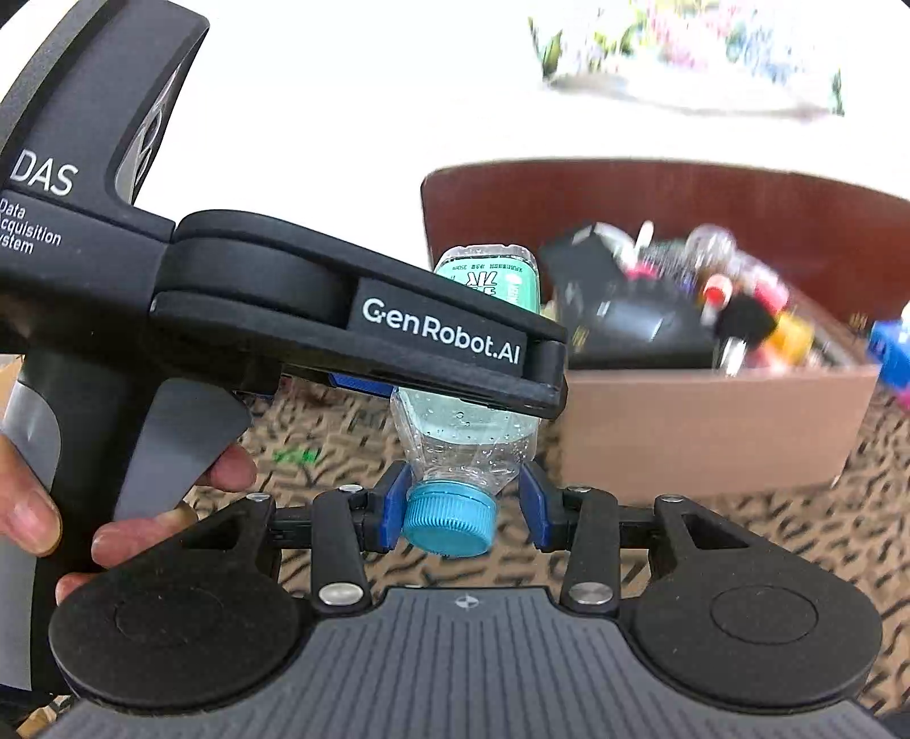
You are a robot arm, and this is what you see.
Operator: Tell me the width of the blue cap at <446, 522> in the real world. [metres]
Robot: Just about 0.026 m.
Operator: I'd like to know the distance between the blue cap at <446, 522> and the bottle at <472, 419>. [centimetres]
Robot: About 3.0 cm apart.
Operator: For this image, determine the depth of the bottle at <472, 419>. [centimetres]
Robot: Approximately 12.2 cm.
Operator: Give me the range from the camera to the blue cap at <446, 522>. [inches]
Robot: Maybe 4.3 in.
